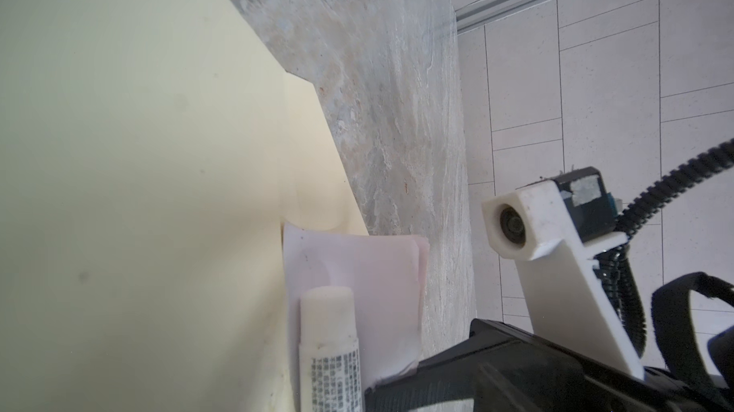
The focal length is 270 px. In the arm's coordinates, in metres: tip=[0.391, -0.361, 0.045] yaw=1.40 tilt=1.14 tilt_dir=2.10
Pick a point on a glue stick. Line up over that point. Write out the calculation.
Glue stick: pixel (327, 361)
Spot straight below the gripper: (316, 367)
Gap right in the picture ≈ 0.003 m
Gap up in the picture ≈ 0.001 m
Picture right, in the arm's axes = (cos(yaw), sin(yaw)) = (cos(1.40), sin(1.40)) = (0.170, 0.985)
Picture up, in the arm's axes = (-sin(yaw), cos(yaw)) = (-0.985, 0.170)
Move = gap right × picture right + gap up × picture up = 0.003 × (0.170, 0.985) + 0.001 × (-0.985, 0.170) = (0.000, 0.003) m
New position = tip + move = (0.391, -0.361) + (0.000, 0.003) = (0.391, -0.358) m
Distance to move = √(0.000² + 0.003²) = 0.003 m
Lined up already (within 0.02 m)? 0.003 < 0.02, so yes
